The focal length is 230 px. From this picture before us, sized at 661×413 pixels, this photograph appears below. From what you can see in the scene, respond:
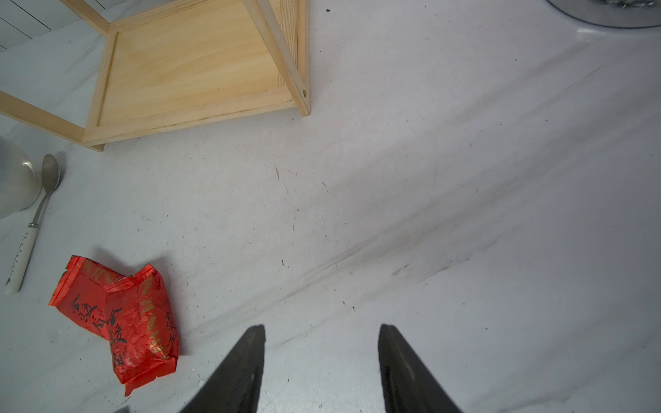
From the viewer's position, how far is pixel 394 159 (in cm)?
21.9

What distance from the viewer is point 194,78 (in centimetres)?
27.9

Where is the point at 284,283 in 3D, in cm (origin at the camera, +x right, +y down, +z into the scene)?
(-3.5, 6.7, 21.7)

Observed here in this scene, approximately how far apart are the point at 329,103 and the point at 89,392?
380 millimetres

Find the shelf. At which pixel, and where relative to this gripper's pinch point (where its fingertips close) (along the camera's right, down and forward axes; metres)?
(196, 118), offset (-0.142, -0.143, 0.164)

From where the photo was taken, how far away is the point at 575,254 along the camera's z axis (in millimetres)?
170

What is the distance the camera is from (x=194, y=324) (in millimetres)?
230

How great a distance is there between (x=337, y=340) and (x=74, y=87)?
53.7 cm

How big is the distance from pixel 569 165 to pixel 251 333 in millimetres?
256

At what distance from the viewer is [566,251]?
0.17 meters

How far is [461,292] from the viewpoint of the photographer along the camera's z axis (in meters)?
0.18

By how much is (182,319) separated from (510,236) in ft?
1.01

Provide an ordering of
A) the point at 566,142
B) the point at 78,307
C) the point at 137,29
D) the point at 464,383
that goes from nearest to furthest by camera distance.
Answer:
the point at 464,383
the point at 566,142
the point at 78,307
the point at 137,29

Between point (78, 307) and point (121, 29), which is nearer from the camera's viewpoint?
point (78, 307)

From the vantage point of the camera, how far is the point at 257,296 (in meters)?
0.22

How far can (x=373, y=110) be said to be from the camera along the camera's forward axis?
0.23m

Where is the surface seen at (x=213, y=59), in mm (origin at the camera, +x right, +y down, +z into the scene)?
(-130, -165, 278)

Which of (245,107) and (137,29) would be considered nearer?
(245,107)
